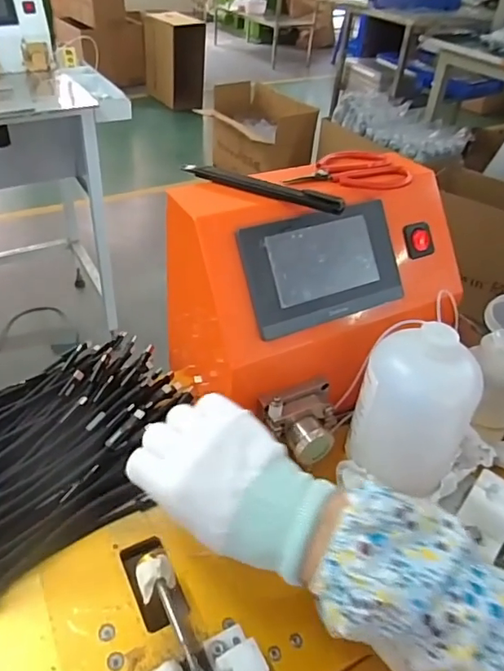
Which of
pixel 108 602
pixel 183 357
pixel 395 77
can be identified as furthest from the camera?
pixel 395 77

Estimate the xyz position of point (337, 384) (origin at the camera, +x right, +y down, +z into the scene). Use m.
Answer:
(0.070, 0.039, 0.451)

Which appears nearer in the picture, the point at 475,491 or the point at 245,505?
the point at 245,505

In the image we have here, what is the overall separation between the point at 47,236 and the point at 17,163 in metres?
0.86

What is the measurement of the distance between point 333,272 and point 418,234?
0.10 m

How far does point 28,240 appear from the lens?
2183mm

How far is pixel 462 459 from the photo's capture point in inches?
17.86

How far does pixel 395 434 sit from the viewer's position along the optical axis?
40.9 cm

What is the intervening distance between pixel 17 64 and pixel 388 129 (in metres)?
1.31

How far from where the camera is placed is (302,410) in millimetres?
436

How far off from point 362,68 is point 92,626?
2.59m

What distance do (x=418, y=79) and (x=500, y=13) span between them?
1.657ft

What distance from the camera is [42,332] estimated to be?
5.449 ft

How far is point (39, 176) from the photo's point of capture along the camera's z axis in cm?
143.7

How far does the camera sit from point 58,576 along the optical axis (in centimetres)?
37.1

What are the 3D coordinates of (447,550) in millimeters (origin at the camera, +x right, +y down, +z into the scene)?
(102, 112, 296)

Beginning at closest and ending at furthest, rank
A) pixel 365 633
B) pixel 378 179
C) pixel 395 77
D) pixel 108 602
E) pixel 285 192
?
pixel 365 633 → pixel 108 602 → pixel 285 192 → pixel 378 179 → pixel 395 77

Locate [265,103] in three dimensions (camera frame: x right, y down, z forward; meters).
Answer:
(0.067, -1.161, 2.552)

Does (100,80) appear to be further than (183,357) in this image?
Yes

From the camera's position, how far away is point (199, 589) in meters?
0.38

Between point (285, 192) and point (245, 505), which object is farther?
point (285, 192)

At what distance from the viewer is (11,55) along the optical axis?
123.1cm

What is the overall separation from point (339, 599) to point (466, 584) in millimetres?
63
